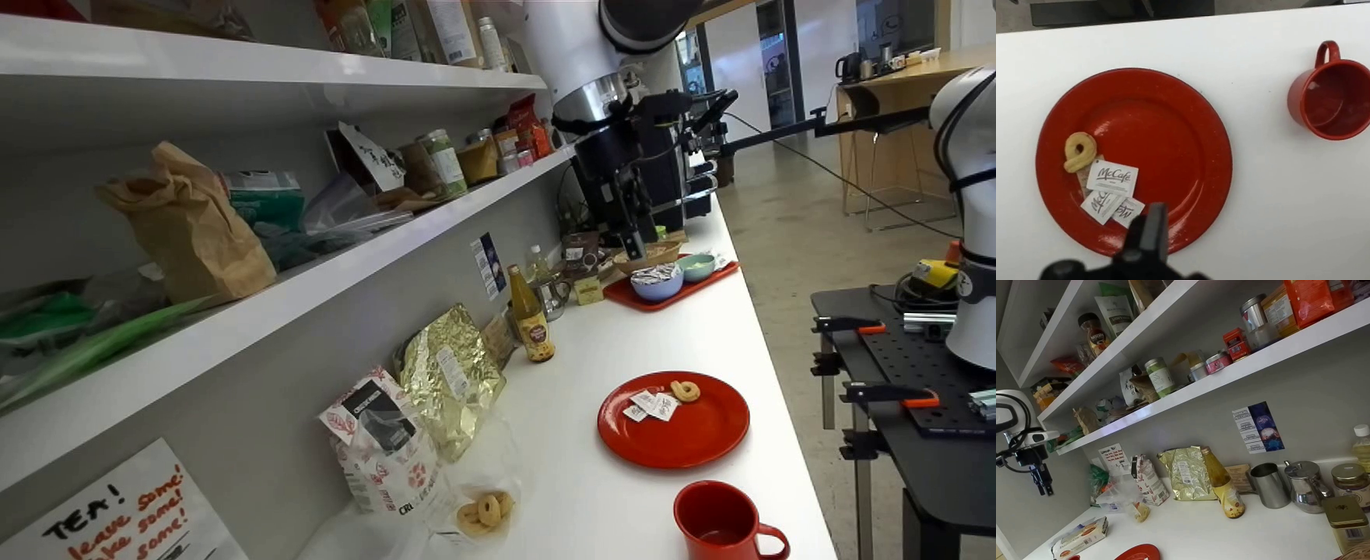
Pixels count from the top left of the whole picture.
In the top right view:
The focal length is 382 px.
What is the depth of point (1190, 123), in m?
0.505
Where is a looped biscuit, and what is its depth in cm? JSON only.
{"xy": [1076, 162], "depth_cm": 50.0}
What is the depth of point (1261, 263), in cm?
55.7
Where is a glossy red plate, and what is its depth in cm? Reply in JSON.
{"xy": [1177, 145], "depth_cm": 51.9}
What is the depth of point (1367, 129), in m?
0.523
